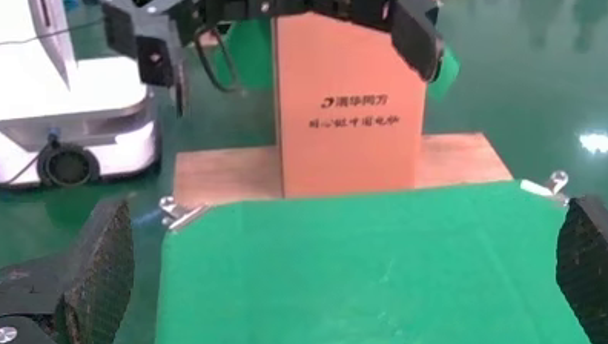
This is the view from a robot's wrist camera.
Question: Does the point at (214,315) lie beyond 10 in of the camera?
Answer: yes

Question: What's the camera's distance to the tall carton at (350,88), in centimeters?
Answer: 173.1 cm

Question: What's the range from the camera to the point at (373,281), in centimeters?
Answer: 83.1 cm

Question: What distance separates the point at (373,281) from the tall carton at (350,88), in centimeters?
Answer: 96.6 cm

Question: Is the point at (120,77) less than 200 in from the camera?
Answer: yes

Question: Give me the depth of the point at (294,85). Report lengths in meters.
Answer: 1.707 m

